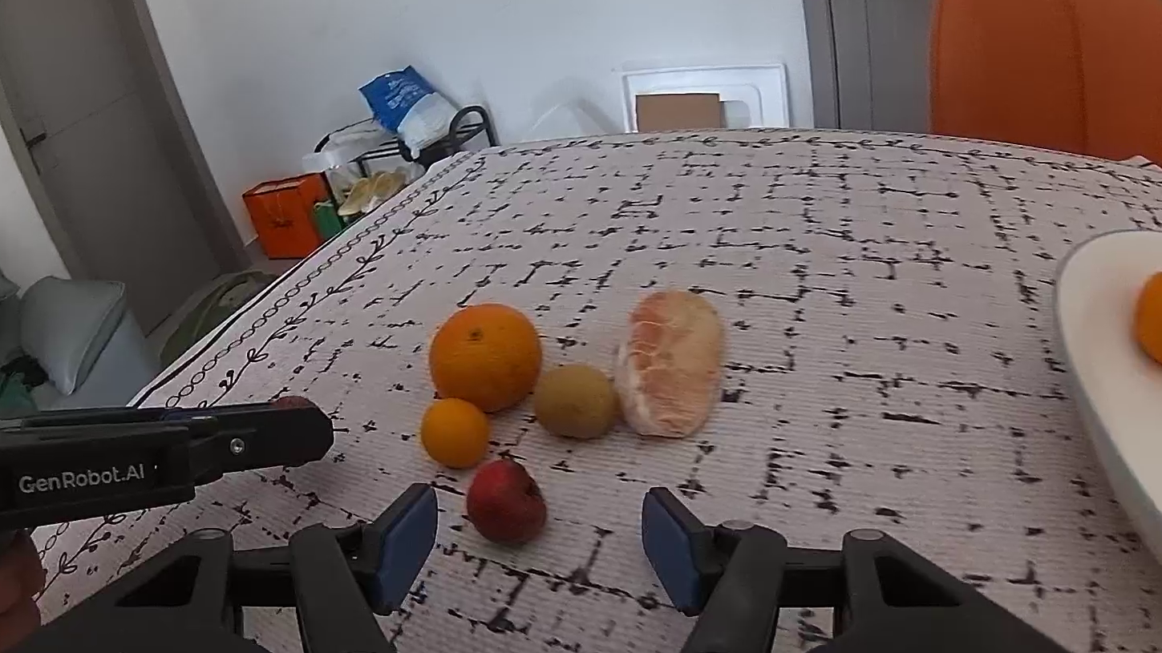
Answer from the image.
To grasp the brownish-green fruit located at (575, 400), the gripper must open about 3.0 cm.
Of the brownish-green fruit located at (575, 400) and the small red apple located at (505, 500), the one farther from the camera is the brownish-green fruit.
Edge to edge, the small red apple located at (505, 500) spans 2.3 cm.
